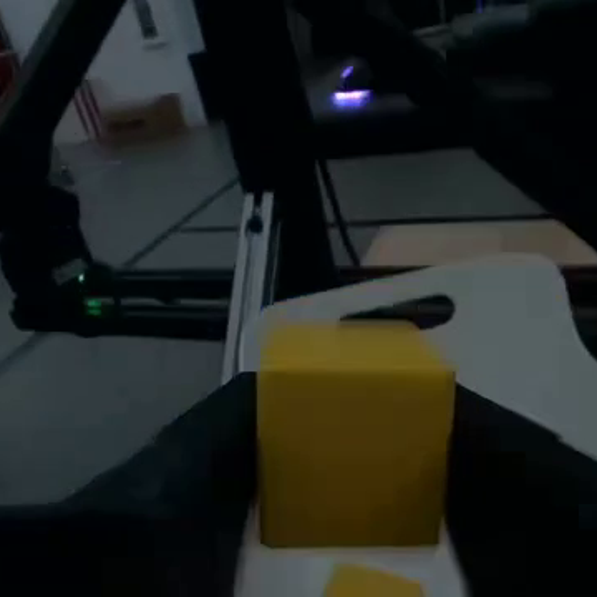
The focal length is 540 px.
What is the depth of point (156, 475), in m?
0.065
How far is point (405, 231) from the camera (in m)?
0.479
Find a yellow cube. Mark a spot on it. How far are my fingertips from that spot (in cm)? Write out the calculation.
Where the fingertips would meet: pixel (343, 391), depth ≈ 10.9 cm
Yellow cube: pixel (355, 378), depth ≈ 8.2 cm
Ahead = object depth − fingertip depth = 8.2 − 10.9 = -2.7 cm
Right of the fingertips ≈ -0.1 cm
Down from the fingertips ≈ -0.7 cm
Total distance = √(ahead² + right² + down²) = √((-2.7)² + (-0.1)² + (-0.7)²) = 2.8 cm
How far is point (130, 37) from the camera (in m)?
4.807
